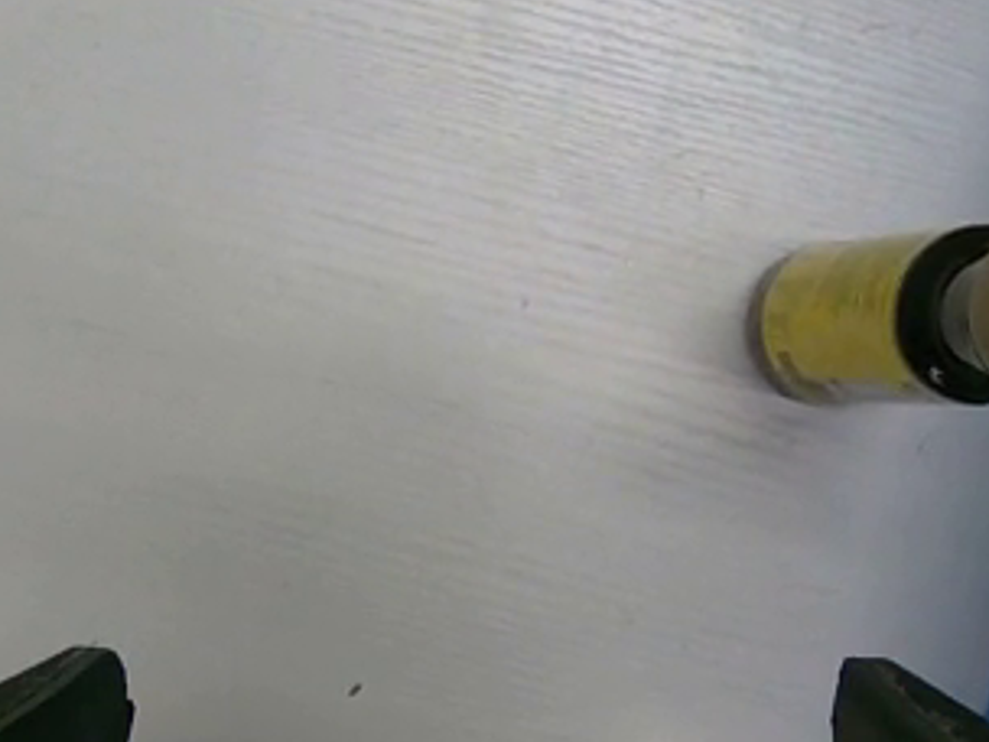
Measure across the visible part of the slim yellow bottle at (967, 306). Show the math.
Actual span ≈ 3.4 cm
Endpoints: (967, 229), (967, 401)
Span in the image = 401 − 229 = 172 px
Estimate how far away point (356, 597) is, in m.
0.36
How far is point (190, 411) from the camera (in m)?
0.35
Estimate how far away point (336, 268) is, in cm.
34.7
